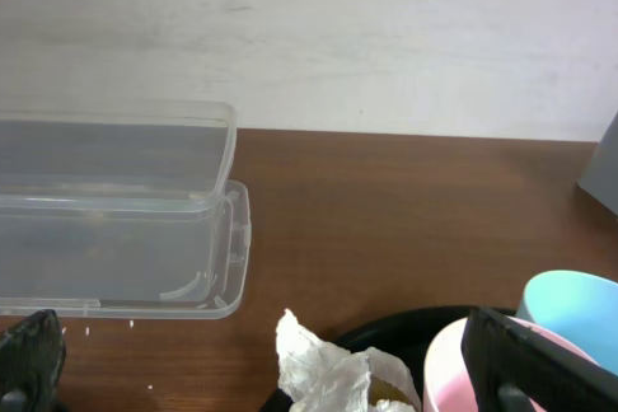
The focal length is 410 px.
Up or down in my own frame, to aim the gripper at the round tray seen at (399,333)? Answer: down
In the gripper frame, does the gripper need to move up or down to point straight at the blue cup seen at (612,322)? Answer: down
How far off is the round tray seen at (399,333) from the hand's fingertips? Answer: 23.1 cm
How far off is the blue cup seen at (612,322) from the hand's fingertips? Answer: 24.9 cm
